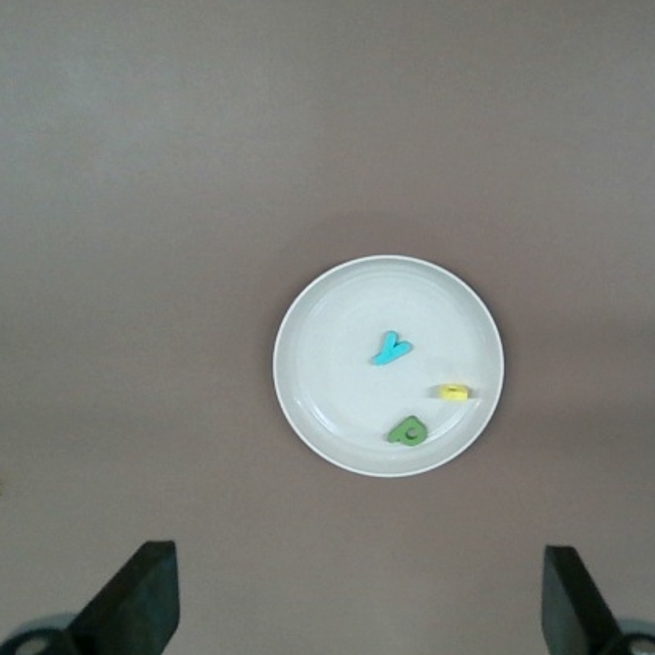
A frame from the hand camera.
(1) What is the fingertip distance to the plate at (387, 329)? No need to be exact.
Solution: Approx. 388 millimetres.
